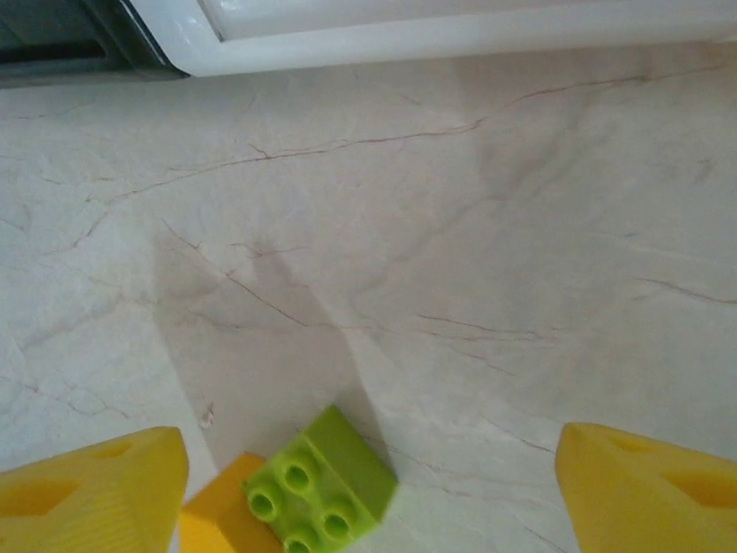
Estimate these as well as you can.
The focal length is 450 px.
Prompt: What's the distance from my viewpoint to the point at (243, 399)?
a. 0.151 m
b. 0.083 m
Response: a

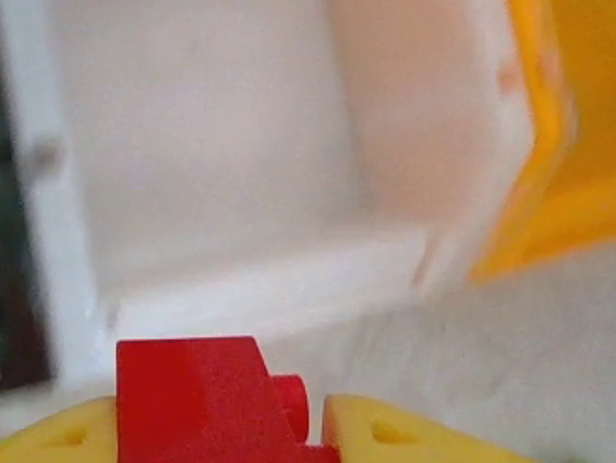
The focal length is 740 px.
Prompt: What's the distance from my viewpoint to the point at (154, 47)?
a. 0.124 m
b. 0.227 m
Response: b

